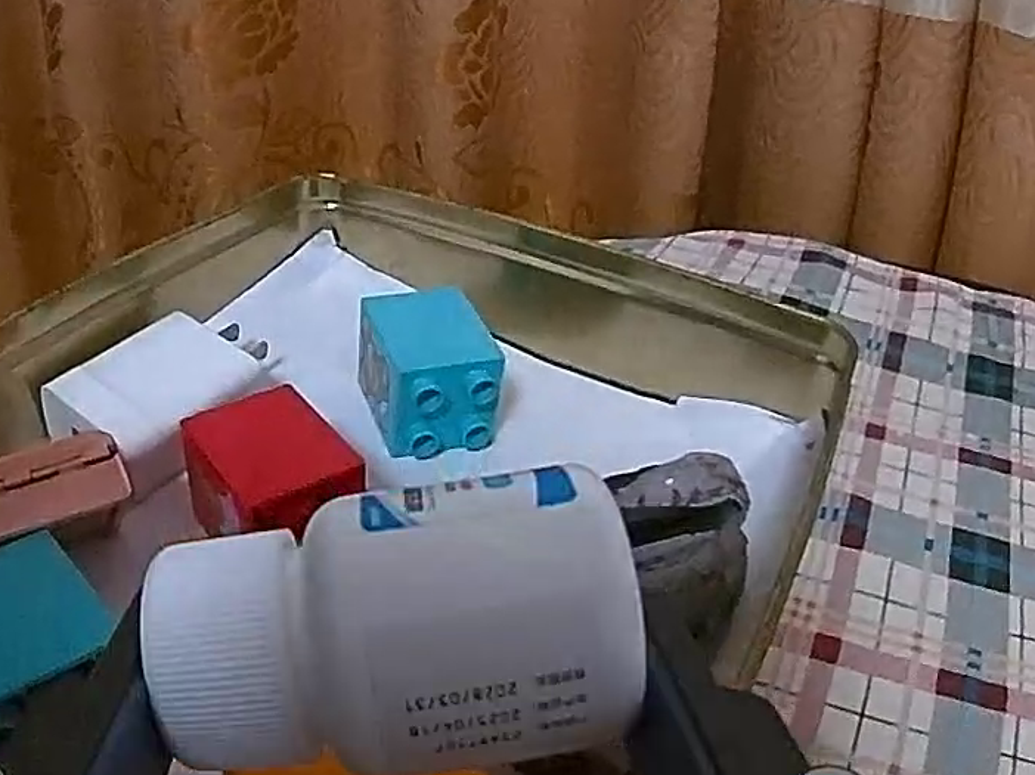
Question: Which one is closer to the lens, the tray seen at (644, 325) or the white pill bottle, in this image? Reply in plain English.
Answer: In the depth comparison of the tray seen at (644, 325) and the white pill bottle, the closer one is the white pill bottle.

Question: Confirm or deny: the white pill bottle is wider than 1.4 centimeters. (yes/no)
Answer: Yes.

